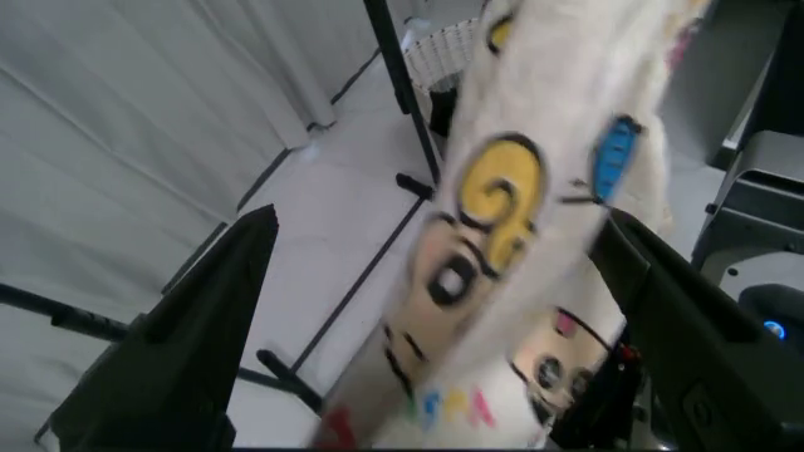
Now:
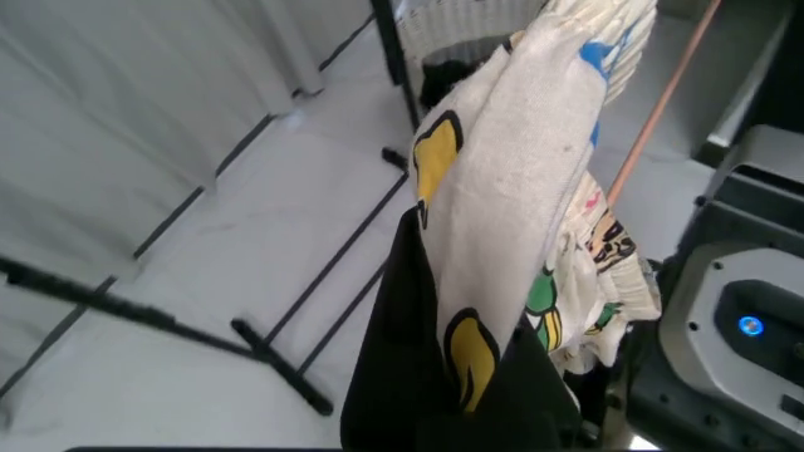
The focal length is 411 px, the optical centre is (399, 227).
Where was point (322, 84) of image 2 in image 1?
[334, 117]
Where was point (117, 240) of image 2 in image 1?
[147, 278]
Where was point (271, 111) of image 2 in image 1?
[288, 145]
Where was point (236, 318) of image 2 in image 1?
[262, 349]
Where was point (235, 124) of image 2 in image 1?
[254, 161]
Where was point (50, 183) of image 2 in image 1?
[85, 228]
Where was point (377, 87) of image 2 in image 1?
[387, 116]
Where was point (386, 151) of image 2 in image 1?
[400, 176]
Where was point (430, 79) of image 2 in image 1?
[438, 106]
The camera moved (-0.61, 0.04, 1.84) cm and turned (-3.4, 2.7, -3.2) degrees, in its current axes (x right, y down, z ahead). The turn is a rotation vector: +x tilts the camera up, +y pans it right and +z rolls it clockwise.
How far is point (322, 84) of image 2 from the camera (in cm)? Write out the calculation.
In image 1: (334, 117)
Lens distortion: small
With the camera's turn undone = (334, 117) rotated by (3.4, -2.7, 3.2) degrees = (320, 85)
Parallax in x = 320 - 322 = -2 px, too small to triangulate
Depth by eye: about 158.3 cm
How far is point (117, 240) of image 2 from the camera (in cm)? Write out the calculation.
In image 1: (147, 278)
Lens distortion: small
With the camera's turn undone = (147, 278) rotated by (3.4, -2.7, 3.2) degrees = (119, 240)
Parallax in x = 119 - 117 = 2 px, too small to triangulate
Depth by eye: about 133.4 cm
